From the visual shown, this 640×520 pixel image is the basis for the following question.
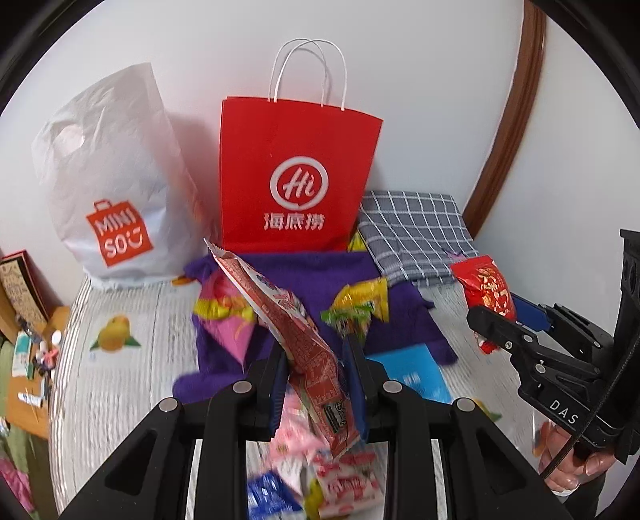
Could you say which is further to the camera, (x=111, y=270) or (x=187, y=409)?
(x=111, y=270)

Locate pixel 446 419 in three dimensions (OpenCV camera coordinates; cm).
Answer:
(4.4, 4.7, 6.4)

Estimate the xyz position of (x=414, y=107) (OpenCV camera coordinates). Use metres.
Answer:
(0.204, -0.352, 0.390)

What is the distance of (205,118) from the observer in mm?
309

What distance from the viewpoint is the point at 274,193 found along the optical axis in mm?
336

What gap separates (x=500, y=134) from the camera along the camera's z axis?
17.90 inches

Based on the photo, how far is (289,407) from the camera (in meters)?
0.228

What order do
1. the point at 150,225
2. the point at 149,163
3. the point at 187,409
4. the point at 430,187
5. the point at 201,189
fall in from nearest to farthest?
the point at 187,409 < the point at 149,163 < the point at 150,225 < the point at 201,189 < the point at 430,187

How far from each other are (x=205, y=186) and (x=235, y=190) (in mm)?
126

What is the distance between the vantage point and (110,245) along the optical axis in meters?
0.258

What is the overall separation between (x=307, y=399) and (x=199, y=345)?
0.200m

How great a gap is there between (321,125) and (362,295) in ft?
0.809

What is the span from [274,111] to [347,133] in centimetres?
10.7

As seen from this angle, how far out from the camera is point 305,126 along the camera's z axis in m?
0.276

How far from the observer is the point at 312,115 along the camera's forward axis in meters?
0.268

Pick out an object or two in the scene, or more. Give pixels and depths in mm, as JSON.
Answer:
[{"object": "purple towel", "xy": [315, 272], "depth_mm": 425}, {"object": "long red-and-white snack packet", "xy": [288, 327], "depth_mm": 110}, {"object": "white MINISO bag", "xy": [112, 199], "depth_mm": 215}, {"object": "fruit-print cover", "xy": [119, 360], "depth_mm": 235}, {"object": "red paper bag", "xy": [296, 180], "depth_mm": 329}]

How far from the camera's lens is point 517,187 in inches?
19.25

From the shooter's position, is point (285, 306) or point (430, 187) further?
point (430, 187)
